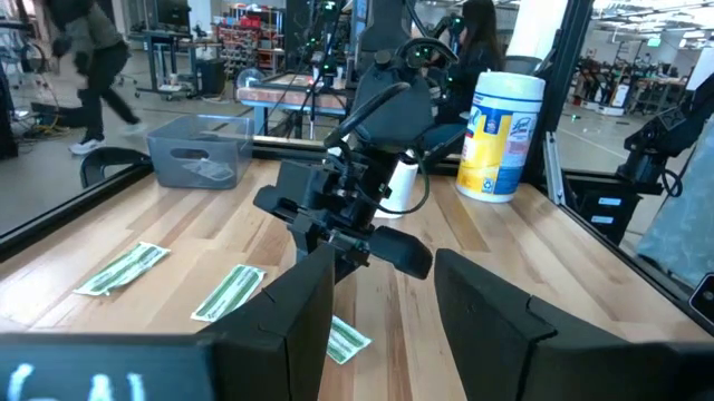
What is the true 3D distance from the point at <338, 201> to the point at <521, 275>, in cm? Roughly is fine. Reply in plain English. A string stretched from the point at <338, 201> to the point at <521, 275> would measure 26 cm.
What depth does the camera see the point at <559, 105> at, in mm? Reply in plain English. The point at <559, 105> appears at a camera distance of 711 mm.
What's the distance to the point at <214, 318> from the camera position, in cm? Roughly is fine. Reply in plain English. From the viewpoint of this photo, the point at <214, 318> is 33 cm away.
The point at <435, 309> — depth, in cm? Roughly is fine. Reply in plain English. In camera coordinates, the point at <435, 309> has a depth of 36 cm.
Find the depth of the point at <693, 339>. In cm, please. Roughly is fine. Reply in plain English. The camera is separated from the point at <693, 339> by 35 cm.
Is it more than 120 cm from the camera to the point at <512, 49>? no
